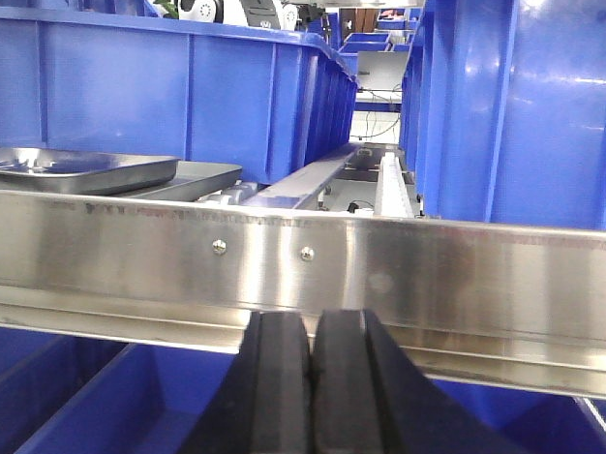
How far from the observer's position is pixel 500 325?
0.278 meters

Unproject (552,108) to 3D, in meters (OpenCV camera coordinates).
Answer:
(0.146, -0.069, 0.281)

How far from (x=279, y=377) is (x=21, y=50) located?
61.1 centimetres

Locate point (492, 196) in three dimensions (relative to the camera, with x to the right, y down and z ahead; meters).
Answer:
(0.115, -0.019, 0.293)

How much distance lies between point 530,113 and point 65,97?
50.8 cm

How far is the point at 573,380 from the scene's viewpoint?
0.937ft

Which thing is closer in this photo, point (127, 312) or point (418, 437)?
point (418, 437)

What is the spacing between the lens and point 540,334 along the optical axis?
278mm

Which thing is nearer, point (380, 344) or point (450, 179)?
point (380, 344)

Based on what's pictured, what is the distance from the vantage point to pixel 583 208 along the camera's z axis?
28.7 cm

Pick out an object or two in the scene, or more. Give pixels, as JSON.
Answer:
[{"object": "tray", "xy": [83, 170]}]

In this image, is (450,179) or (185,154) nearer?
(450,179)

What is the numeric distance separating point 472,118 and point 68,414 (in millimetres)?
727

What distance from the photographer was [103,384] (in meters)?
0.815

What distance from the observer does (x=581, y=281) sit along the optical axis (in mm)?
268

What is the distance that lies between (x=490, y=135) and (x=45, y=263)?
11.64 inches

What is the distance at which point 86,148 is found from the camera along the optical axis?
572 millimetres

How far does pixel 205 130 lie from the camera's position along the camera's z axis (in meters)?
0.554
